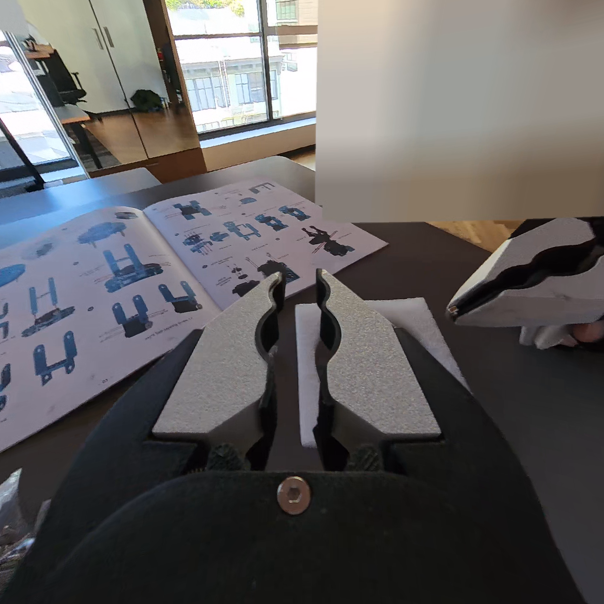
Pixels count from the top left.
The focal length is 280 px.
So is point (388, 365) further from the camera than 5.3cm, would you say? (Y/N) Y.
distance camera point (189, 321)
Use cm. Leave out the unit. 24.4
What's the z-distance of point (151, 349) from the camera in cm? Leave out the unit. 22.4
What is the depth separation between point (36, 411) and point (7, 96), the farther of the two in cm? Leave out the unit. 199.7
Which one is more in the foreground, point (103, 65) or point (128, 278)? point (128, 278)
